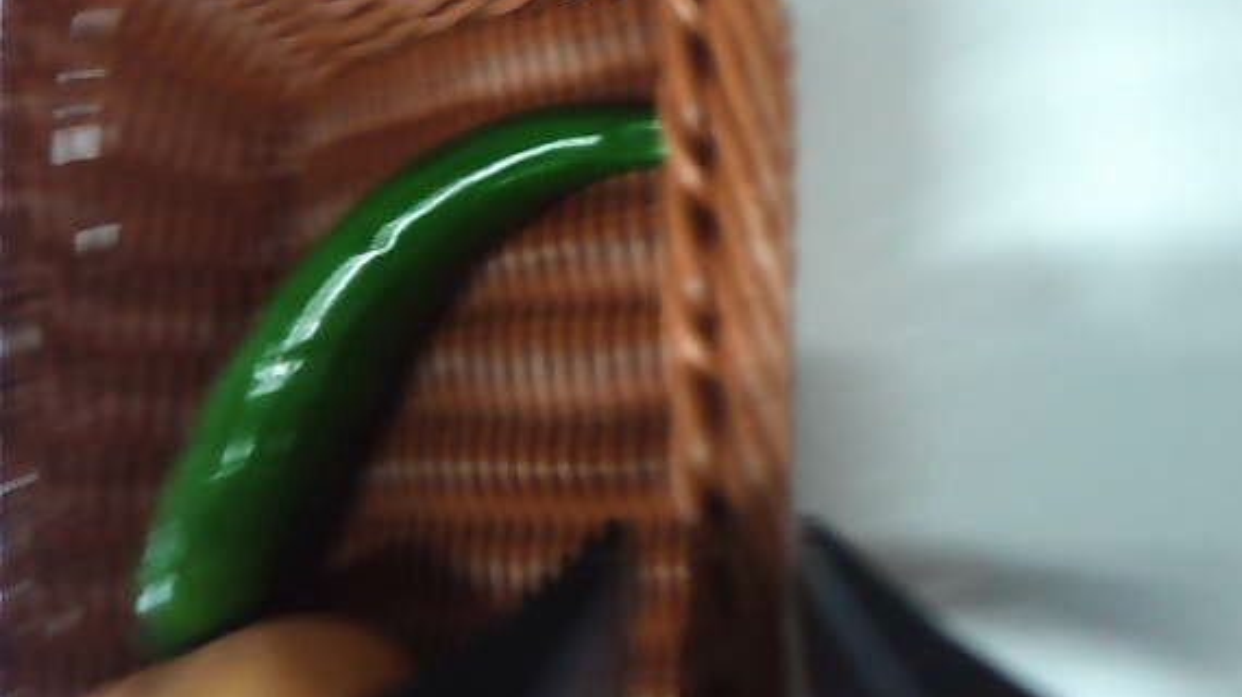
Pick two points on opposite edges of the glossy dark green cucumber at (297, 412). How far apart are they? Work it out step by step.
Real span ≈ 13.7 cm
Endpoints: (135, 595), (571, 108)
Span in the image = √((571 - 135)² + (595 - 108)²) = 654 px
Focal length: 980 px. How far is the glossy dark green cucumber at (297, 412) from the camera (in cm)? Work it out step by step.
Depth = focal length × real span / span in the image = 980 × 13.7 / 654 = 20.5 cm
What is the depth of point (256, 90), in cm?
25.3
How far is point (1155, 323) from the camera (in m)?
0.161
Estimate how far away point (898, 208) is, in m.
0.185
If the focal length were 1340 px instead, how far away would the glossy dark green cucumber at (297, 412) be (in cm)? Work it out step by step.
Depth = focal length × real span / span in the image = 1340 × 13.7 / 654 = 28.1 cm
